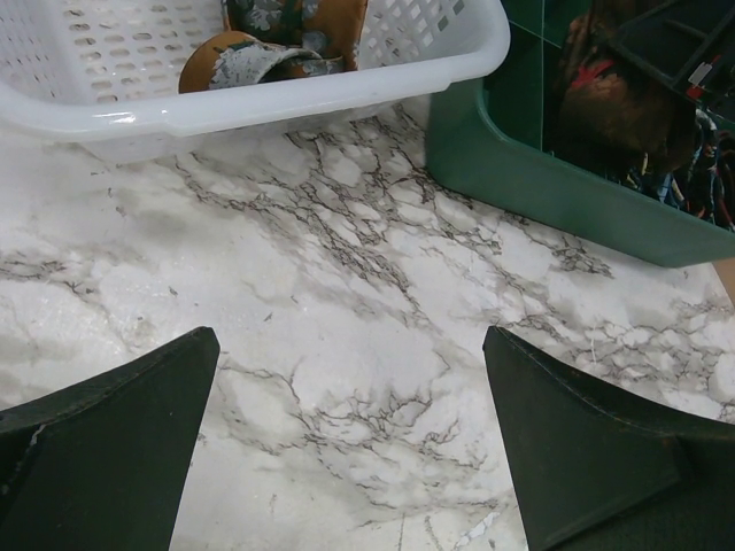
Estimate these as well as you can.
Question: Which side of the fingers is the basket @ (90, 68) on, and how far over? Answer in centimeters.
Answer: Maybe 15.8 cm left.

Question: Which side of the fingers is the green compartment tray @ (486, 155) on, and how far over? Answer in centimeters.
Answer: Maybe 8.0 cm right.

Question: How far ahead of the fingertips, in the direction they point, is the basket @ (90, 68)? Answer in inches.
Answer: It's 7.2 in.

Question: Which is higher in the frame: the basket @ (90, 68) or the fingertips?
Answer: In the frame, the basket @ (90, 68) appears higher than the fingertips.

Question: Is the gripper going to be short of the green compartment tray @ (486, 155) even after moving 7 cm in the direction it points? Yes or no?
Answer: Yes

